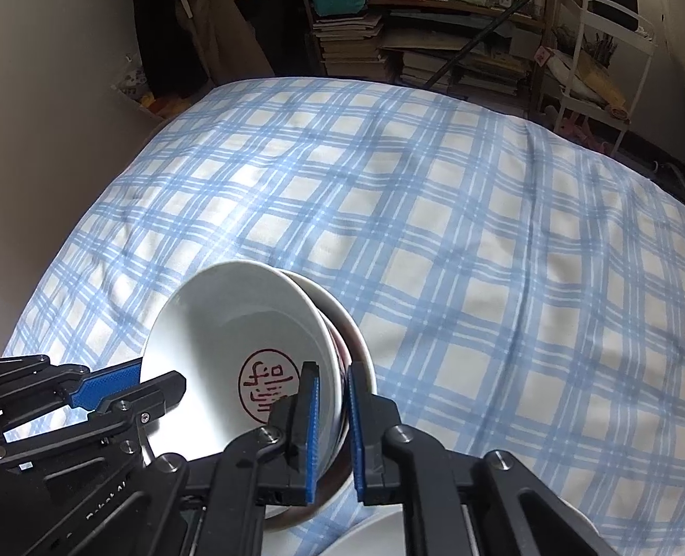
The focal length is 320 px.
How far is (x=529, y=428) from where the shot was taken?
156 millimetres

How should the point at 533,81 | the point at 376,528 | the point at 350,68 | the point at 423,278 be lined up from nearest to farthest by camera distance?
1. the point at 376,528
2. the point at 423,278
3. the point at 533,81
4. the point at 350,68

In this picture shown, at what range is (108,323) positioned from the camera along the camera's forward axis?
0.234 meters

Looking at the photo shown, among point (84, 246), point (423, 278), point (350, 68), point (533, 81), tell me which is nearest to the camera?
point (423, 278)

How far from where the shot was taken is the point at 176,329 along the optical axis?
15.1 centimetres

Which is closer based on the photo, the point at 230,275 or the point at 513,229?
the point at 230,275

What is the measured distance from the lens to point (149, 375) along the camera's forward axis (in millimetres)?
140

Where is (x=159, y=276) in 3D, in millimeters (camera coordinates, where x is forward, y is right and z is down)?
(243, -154, -2)

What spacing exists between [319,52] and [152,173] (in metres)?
0.770

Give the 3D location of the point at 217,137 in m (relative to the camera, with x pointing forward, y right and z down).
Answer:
(0.341, -0.148, -0.169)

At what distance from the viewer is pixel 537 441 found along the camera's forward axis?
15.2 cm

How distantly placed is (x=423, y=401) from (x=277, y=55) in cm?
107.8

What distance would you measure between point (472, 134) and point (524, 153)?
0.057 m

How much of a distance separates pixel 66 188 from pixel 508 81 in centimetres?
145.4

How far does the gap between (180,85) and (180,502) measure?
1.109m

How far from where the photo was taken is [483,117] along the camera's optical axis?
0.296 m

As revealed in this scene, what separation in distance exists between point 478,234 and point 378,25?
0.859 metres

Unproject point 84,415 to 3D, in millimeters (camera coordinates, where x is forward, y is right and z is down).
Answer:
(190, -216, 114)

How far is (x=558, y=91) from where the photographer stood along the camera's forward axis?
0.551m

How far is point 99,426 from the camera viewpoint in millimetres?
85

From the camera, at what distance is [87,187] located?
0.863m

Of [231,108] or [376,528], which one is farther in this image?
[231,108]

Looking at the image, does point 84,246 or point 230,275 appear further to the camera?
point 84,246
